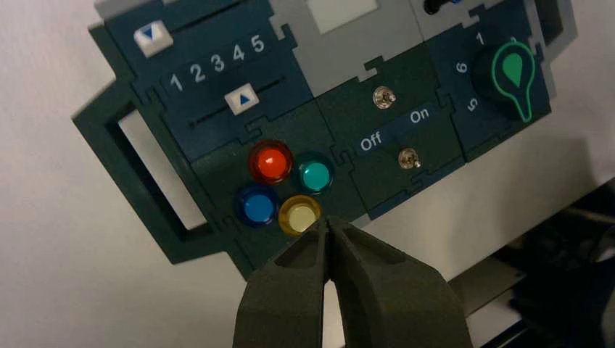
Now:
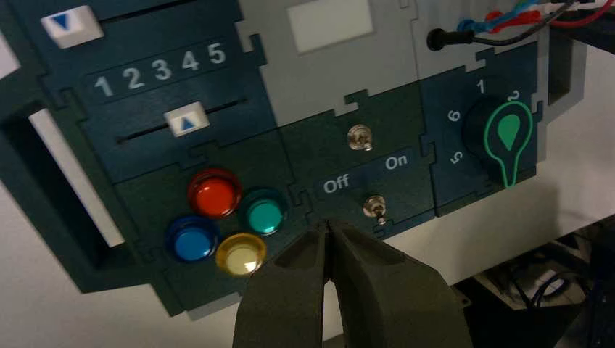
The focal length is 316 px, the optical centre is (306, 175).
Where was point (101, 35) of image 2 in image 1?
[172, 42]
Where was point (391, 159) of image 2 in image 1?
[414, 114]
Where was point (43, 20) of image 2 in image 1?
[135, 34]
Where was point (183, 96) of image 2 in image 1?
[237, 81]
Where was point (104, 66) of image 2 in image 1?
[176, 66]
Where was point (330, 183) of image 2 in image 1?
[365, 142]
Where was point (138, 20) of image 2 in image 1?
[196, 27]
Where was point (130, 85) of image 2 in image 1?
[196, 79]
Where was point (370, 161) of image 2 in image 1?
[396, 117]
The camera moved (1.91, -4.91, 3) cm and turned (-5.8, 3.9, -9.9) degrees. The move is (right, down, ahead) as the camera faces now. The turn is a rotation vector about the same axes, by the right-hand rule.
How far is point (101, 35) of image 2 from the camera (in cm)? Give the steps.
In image 1: (172, 42)
Lens distortion: small
With the camera's turn undone = (172, 42) rotated by (5.8, -3.9, 9.9) degrees = (168, -28)
Disparity in x = 168 - 101 = 67 px
Pixels from centre = 168 - 306 = -138 px
Depth = (focal length * move right - pixels from centre * move ahead) / disparity = (316 * 1.91 - (-138) * 3) / 67 = (603.56 - (-414)) / 67 = 1017.56 / 67 = 15.2 cm
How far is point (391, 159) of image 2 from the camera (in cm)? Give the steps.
In image 1: (414, 114)
Lens distortion: small
With the camera's turn undone = (414, 114) rotated by (5.8, -3.9, 9.9) degrees = (404, 100)
Disparity in y = 100 - 159 = -59 px
Pixels from centre = 100 - 175 = -75 px
Depth = (focal length * move down - pixels from centre * move ahead) / disparity = (316 * (-4.91) - (-75) * 3) / (-59) = (-1551.56 - (-225)) / (-59) = -1326.56 / (-59) = 22.5 cm
